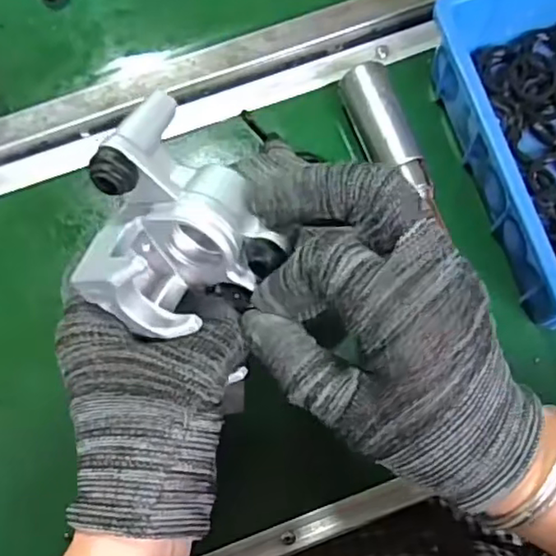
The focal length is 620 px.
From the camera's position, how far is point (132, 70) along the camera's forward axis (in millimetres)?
421

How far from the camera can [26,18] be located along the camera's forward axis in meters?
0.437

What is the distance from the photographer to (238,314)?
0.256 m

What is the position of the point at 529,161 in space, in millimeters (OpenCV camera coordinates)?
(156, -70, 390)

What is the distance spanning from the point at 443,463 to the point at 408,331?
58 mm

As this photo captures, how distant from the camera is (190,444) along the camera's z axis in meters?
0.231

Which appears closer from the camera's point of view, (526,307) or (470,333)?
(470,333)

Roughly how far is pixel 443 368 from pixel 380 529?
10.27 inches

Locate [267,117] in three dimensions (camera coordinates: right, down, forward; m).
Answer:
(-0.005, -0.101, 0.422)

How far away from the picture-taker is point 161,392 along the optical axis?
23.5cm

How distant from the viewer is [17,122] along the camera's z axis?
412 mm

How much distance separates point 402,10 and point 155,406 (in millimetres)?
316

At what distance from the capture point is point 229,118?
421 mm

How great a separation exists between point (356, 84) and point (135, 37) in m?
0.146

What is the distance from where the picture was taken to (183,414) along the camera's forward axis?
231 mm

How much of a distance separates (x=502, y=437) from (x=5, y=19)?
1.314 ft

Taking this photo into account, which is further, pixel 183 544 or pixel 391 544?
pixel 391 544

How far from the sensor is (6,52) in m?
0.433

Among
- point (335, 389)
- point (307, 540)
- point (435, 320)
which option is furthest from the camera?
point (307, 540)

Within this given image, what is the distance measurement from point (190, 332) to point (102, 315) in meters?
0.040

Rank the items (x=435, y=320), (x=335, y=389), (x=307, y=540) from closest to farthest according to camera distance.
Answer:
1. (x=435, y=320)
2. (x=335, y=389)
3. (x=307, y=540)

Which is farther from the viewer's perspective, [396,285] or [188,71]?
[188,71]

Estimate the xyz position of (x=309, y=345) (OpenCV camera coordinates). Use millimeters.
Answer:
(13, 27, 244)
